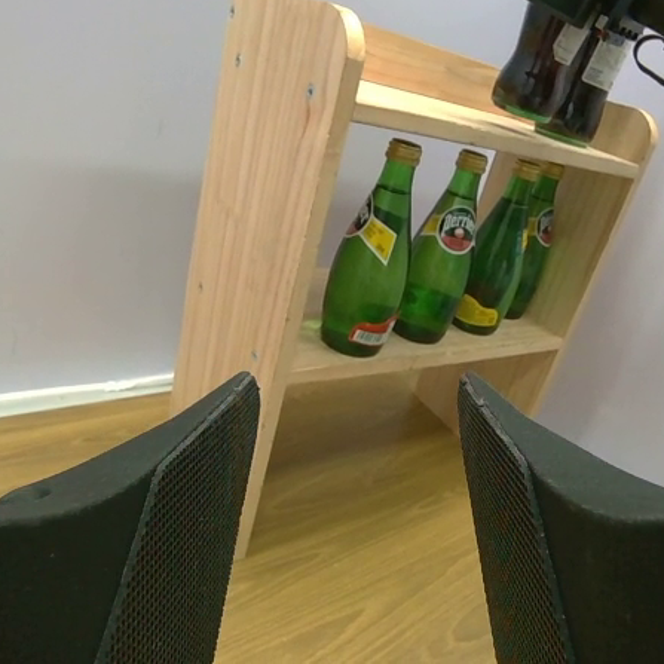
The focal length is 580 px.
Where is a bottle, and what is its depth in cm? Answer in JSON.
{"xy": [370, 263], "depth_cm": 48.1}
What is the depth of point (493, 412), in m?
0.113
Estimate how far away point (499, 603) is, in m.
0.101
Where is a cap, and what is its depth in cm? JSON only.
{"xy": [407, 152], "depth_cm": 46.1}
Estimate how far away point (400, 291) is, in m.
0.506
